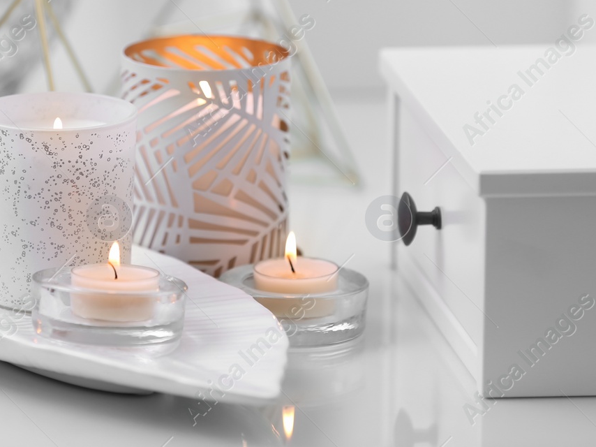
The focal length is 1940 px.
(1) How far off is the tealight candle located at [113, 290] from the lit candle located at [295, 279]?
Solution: 9.7 centimeters
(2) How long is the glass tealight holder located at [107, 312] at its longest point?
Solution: 6.3 centimeters
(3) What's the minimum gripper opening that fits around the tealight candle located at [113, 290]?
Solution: 3.5 centimeters
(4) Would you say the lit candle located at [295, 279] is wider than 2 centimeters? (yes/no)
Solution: yes
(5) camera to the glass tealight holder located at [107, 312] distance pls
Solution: 80.5 centimeters
